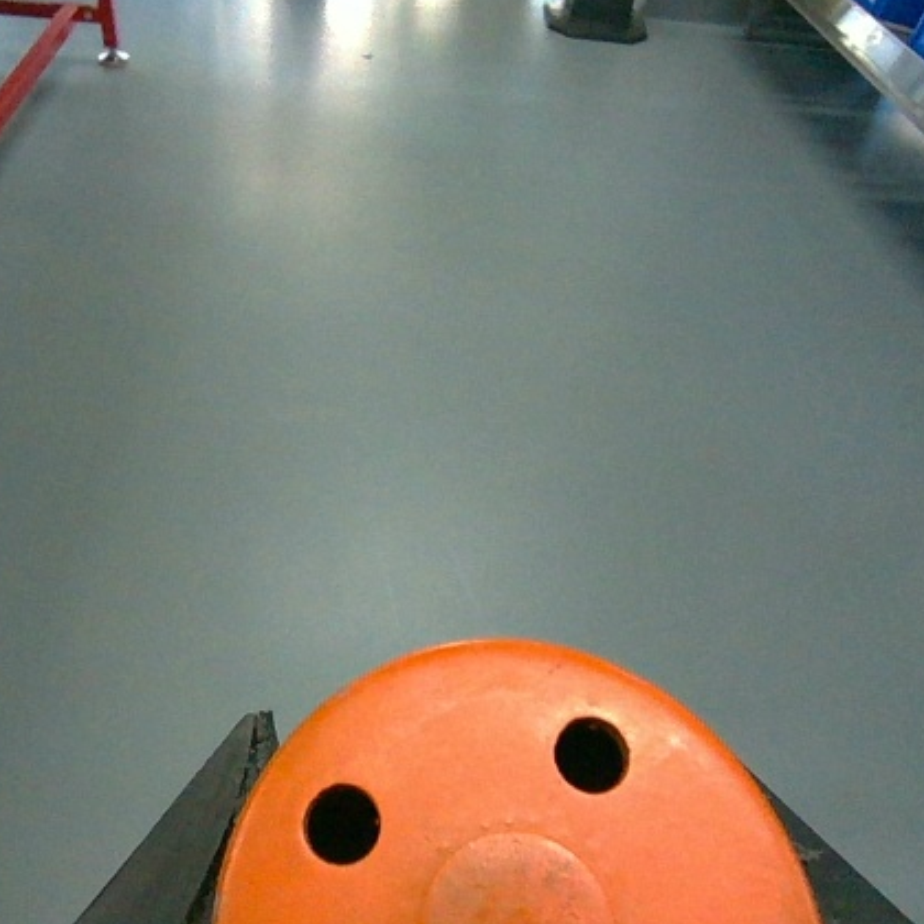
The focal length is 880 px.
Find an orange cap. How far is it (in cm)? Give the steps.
Position in the image: (509, 815)
Opposite edges: (236, 825), (782, 825)
Span in the image = 782 - 236 = 546 px
True span ~ 4.3 cm
Depth = focal length * true span / span in the image = 880 * 4.3 / 546 = 6.9 cm
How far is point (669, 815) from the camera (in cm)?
6.6
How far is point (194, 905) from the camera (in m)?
0.067
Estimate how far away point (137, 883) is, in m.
0.070
